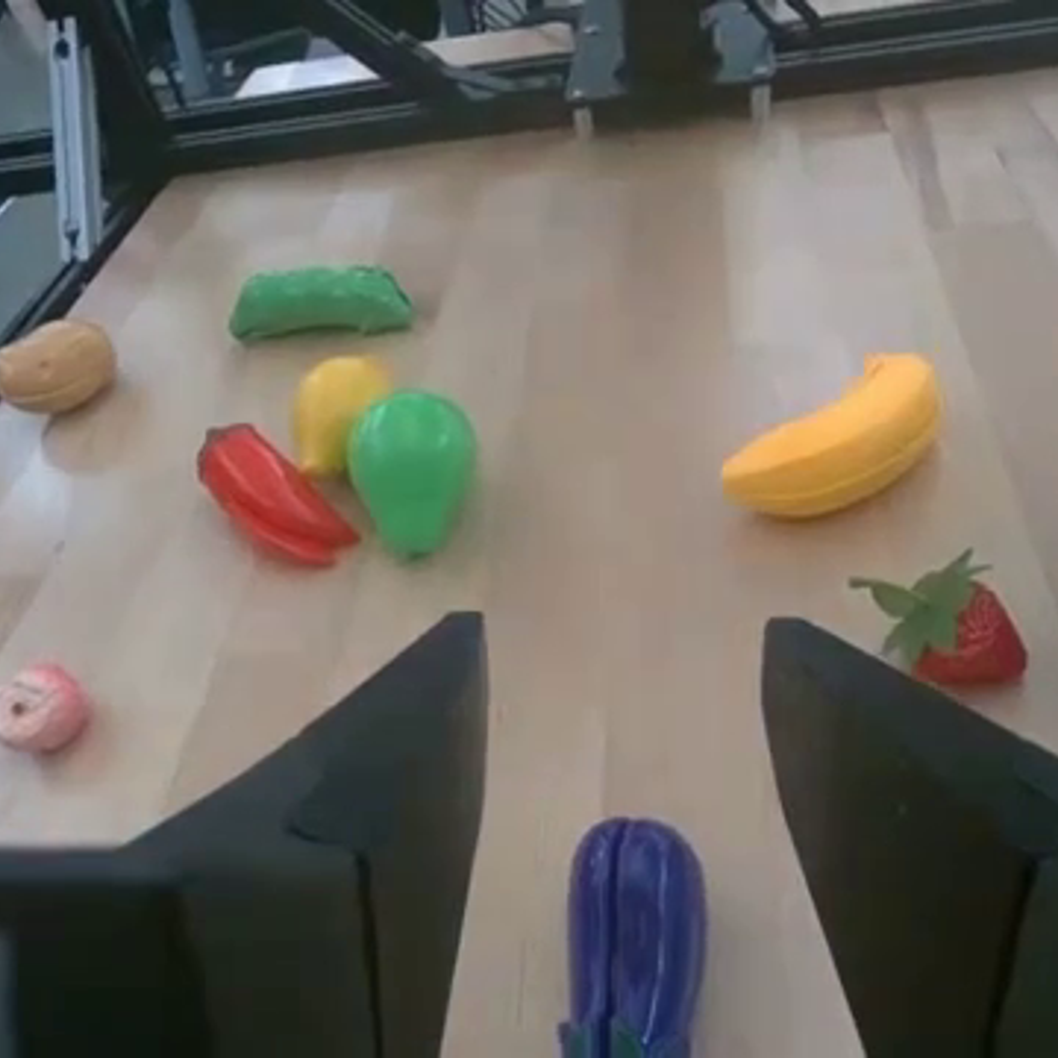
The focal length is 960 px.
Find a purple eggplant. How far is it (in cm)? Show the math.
Pixel: (636, 894)
Endpoints: (570, 936), (705, 946)
Size in pixels = √((705 − 570)² + (946 − 936)²) = 135 px
Real size ≈ 3.2 cm
Depth = focal length × real size / size in pixels = 960 × 3.2 / 135 = 22.8 cm
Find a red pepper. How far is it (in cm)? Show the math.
Pixel: (257, 483)
Endpoints: (242, 527), (298, 471)
Size in pixels = √((298 − 242)² + (527 − 471)²) = 79 px
Real size ≈ 3.1 cm
Depth = focal length × real size / size in pixels = 960 × 3.1 / 79 = 37.7 cm
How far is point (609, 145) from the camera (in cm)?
58.6
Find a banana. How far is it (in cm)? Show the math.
Pixel: (833, 456)
Endpoints: (756, 509), (934, 380)
Size in pixels = √((934 − 756)² + (509 − 380)²) = 220 px
Real size ≈ 8.2 cm
Depth = focal length × real size / size in pixels = 960 × 8.2 / 220 = 35.8 cm
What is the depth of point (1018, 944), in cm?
6.2
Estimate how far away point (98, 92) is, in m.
0.623
